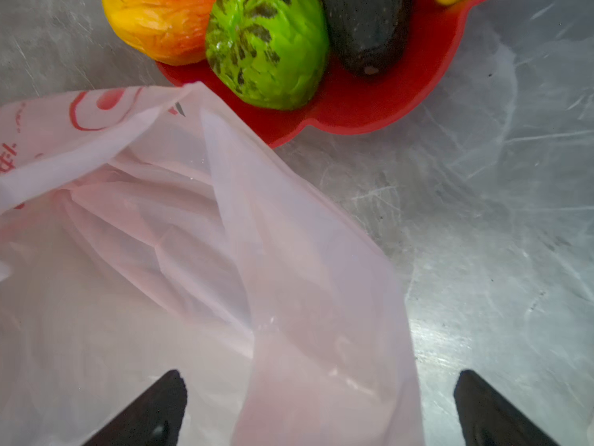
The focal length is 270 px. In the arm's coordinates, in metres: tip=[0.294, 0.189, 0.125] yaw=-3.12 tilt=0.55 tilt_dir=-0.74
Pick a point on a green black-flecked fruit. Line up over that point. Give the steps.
Green black-flecked fruit: pixel (267, 50)
Going straight down, the gripper lands at: (382, 289)
Gap right in the image ≈ -0.045 m
Gap up in the image ≈ 0.131 m
Image right, in the arm's axes = (cos(yaw), sin(yaw)) = (cos(-3.12), sin(-3.12)) = (-1.000, -0.022)
Image up, in the arm's axes = (-sin(yaw), cos(yaw)) = (0.022, -1.000)
Move = gap right * image right + gap up * image up = -0.045 * (-1.000, -0.022) + 0.131 * (0.022, -1.000) = (0.048, -0.130) m
Target = tip + move = (0.294, 0.189) + (0.048, -0.130) = (0.342, 0.059) m
Length of the move = sqrt(0.048^2 + (-0.130)^2) = 0.139 m
Lined up before moving (within 0.02 m)? 0.139 >= 0.02, so no
